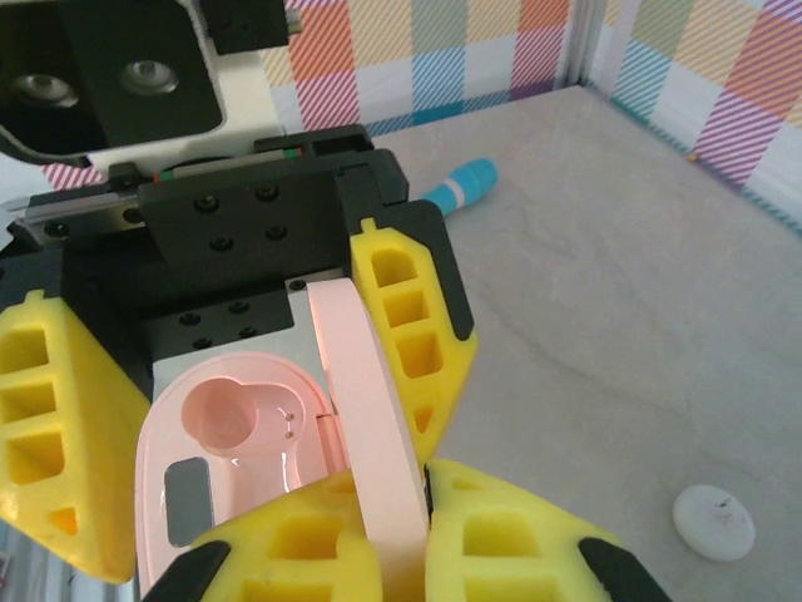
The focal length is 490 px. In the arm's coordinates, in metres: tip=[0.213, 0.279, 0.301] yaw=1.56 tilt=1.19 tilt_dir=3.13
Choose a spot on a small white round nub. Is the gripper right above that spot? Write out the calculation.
Small white round nub: pixel (714, 523)
Spot straight below the gripper: (403, 488)
Gap right in the image ≈ 0.213 m
Gap up in the image ≈ 0.075 m (measured in the arm's xy plane; from this camera angle, the point appears below the landing spot)
Image right, in the arm's axes = (cos(yaw), sin(yaw)) = (cos(1.56), sin(1.56)) = (0.011, 1.000)
Image up, in the arm's axes = (-sin(yaw), cos(yaw)) = (-1.000, 0.011)
Move = gap right × image right + gap up × image up = 0.213 × (0.011, 1.000) + 0.075 × (-1.000, 0.011) = (-0.073, 0.214) m
New position = tip + move = (0.213, 0.279) + (-0.073, 0.214) = (0.140, 0.493) m
Distance to move = √((-0.073)² + 0.214²) = 0.226 m
Lined up (within 0.02 m)? 0.226 ≥ 0.02, so no
